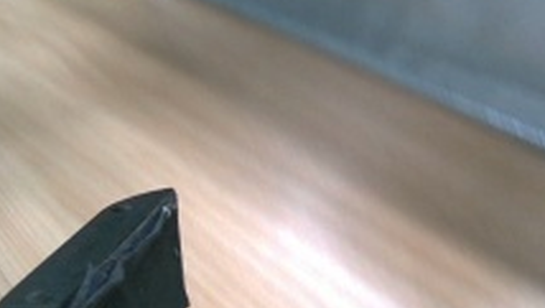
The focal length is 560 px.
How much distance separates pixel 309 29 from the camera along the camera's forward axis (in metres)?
0.334

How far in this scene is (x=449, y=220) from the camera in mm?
221

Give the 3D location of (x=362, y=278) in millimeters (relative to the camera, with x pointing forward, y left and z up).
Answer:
(218, -37, -50)

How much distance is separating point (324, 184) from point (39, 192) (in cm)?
15.9

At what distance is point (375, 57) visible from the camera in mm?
300

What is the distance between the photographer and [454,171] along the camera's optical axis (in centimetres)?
23.6

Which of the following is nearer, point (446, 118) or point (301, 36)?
point (446, 118)

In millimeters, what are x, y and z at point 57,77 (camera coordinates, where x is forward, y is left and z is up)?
(383, 136, 49)

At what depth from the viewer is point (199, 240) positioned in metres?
0.258

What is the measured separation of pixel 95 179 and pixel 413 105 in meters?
0.170

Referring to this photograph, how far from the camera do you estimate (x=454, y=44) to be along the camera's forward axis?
0.288 m

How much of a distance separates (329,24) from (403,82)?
0.238 ft

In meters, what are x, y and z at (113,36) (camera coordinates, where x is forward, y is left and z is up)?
(0.394, 0.104, 0.078)

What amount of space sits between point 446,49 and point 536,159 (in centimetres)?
8.7

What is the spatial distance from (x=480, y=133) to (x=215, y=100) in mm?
147

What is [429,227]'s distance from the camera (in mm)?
223

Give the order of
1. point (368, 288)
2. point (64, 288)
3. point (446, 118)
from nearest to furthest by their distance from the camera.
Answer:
point (64, 288) < point (368, 288) < point (446, 118)

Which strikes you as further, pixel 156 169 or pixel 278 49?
pixel 278 49

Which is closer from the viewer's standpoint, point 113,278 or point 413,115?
point 113,278

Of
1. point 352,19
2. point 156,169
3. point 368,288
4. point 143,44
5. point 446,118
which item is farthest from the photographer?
point 143,44

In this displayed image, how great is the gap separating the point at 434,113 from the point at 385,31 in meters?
0.071

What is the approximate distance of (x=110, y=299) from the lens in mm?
72

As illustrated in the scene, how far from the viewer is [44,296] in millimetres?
67
